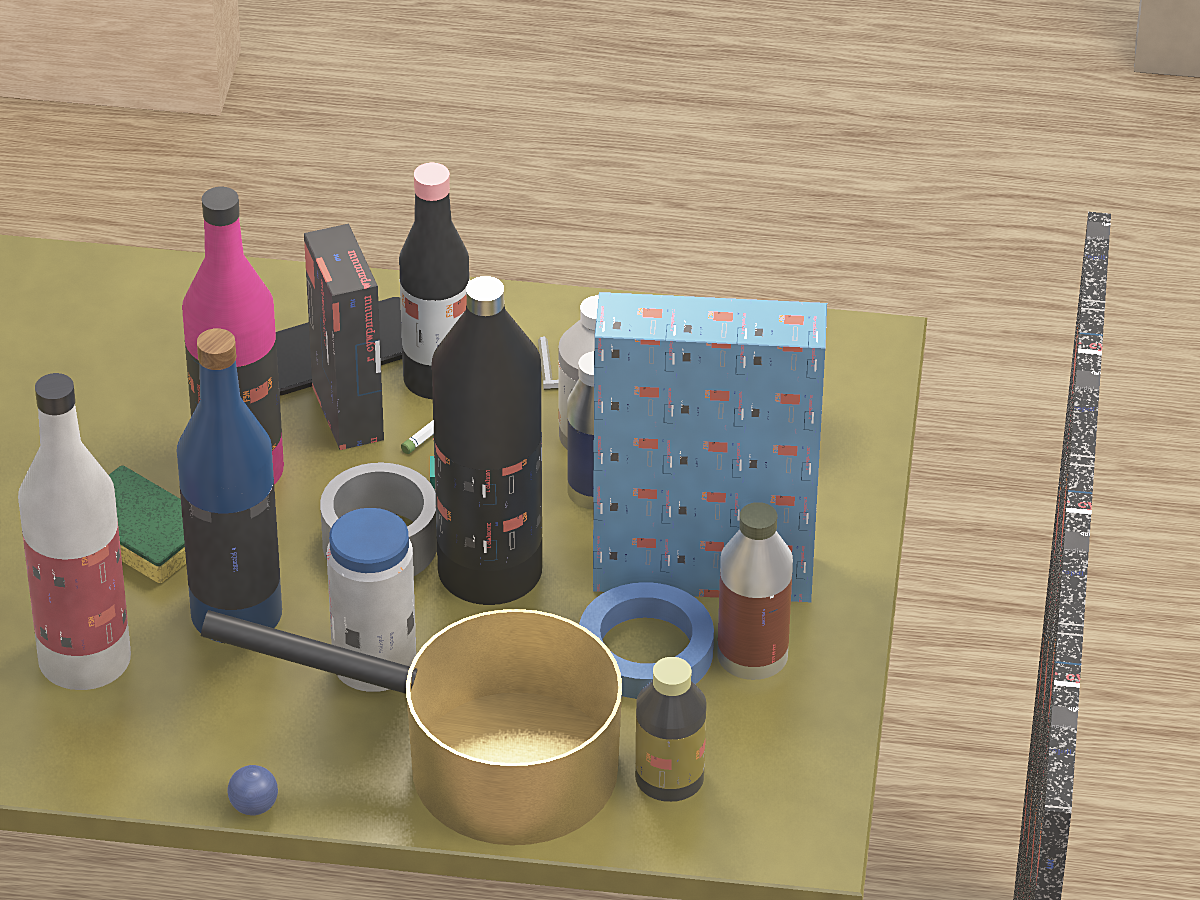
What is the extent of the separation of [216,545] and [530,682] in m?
0.277

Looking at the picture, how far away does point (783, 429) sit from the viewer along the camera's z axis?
342.1 centimetres

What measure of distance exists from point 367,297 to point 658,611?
0.360 metres

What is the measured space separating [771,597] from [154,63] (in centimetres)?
201.8

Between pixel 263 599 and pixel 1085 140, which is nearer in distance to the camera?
pixel 263 599

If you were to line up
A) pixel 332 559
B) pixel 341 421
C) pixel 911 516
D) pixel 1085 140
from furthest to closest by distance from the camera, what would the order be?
1. pixel 1085 140
2. pixel 911 516
3. pixel 341 421
4. pixel 332 559

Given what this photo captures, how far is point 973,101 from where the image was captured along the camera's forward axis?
17.413ft

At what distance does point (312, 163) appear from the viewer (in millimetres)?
5213

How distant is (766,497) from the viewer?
11.396 feet

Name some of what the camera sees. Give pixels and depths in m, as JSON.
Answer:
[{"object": "box", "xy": [344, 336], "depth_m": 3.598}]

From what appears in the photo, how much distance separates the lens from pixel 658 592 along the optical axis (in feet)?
11.574

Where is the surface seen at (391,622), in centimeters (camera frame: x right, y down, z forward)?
(-16.7, 13.8, 342.0)

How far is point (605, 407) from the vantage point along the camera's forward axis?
11.211 feet

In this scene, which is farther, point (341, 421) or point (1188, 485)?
point (1188, 485)

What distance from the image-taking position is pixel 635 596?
138.75 inches

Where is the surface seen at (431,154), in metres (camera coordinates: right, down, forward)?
(-0.207, -0.362, 5.226)

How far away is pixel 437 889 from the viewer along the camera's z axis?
14.318 ft

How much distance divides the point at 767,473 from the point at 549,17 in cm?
206.3
